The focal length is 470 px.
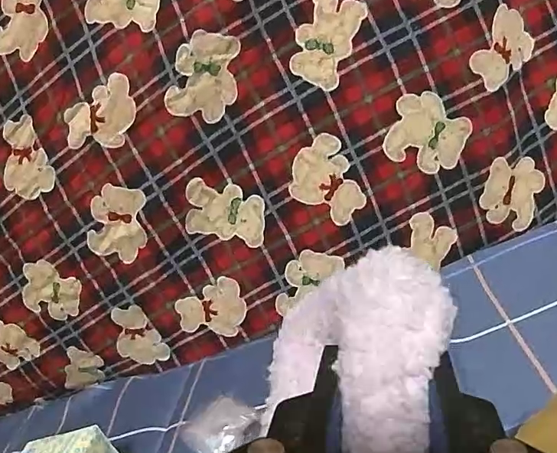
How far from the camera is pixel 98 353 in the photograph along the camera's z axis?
467mm

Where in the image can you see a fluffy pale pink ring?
(375, 386)

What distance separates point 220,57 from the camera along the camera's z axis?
36.5 centimetres

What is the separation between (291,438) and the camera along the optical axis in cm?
8.4

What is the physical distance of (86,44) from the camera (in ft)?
1.177

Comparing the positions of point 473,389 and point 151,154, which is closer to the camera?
point 473,389

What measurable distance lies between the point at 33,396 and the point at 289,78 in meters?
0.465

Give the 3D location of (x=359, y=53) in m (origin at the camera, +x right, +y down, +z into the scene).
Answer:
(0.062, -0.140, 0.360)

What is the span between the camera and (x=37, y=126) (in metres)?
0.379

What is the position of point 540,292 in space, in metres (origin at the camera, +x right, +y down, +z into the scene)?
(0.194, 0.050, 0.309)

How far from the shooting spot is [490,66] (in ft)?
1.129

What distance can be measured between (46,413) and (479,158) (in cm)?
53.4

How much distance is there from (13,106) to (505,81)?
1.421 feet

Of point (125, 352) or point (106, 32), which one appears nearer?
point (106, 32)

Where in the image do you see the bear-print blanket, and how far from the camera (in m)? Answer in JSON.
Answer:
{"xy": [252, 18], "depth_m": 0.356}

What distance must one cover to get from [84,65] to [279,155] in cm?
19.0

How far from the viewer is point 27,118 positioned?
0.376 meters

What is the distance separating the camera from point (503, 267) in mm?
360
